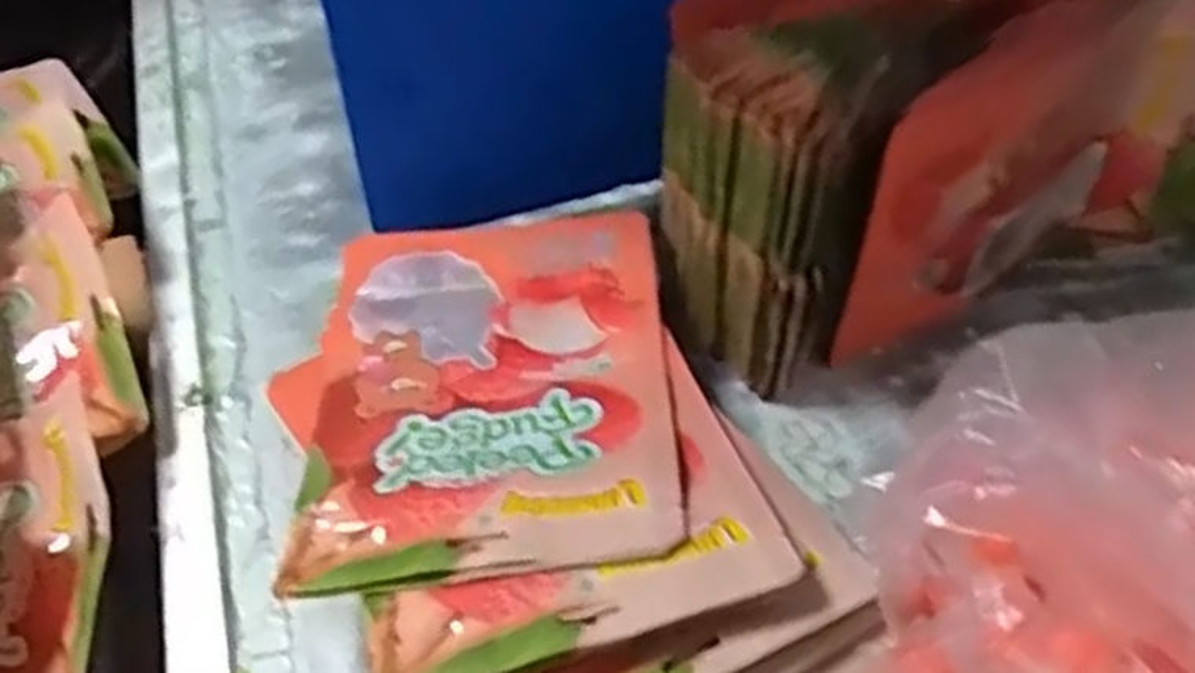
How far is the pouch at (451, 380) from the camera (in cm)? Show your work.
Opposite edges: (268, 398), (671, 398)
Actual span: about 18.2 cm
Span in the image = 671 - 268 = 403 px
Focal length: about 1120 px
Distance from the camera = focal length * actual span / span in the image = 1120 * 18.2 / 403 = 50.6 cm
